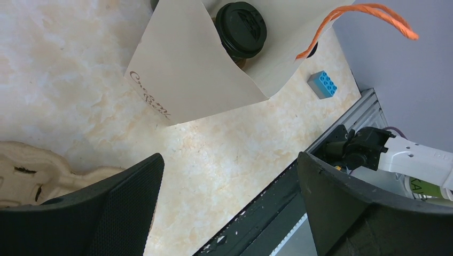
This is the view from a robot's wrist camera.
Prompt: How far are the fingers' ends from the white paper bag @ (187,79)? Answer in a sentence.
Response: Measured at the fingertips, my distance to the white paper bag is 12.0 centimeters.

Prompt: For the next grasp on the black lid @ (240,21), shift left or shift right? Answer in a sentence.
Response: From the hand's current position, the black lid @ (240,21) is to the right.

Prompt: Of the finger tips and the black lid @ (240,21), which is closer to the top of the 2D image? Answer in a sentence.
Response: The black lid @ (240,21) is nearer the top of the 2D image than the finger tips.

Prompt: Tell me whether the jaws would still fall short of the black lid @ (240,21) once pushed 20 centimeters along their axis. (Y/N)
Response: Y

